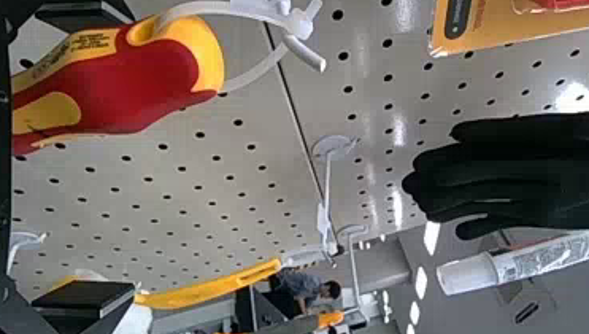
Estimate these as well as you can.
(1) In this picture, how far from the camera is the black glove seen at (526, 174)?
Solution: ~0.215 m
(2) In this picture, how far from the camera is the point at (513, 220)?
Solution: ~0.252 m
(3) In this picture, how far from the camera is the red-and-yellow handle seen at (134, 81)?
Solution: ~0.096 m
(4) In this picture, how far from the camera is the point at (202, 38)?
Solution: ~0.098 m
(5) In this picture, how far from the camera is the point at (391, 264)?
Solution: ~4.868 m
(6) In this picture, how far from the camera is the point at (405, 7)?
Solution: ~0.201 m
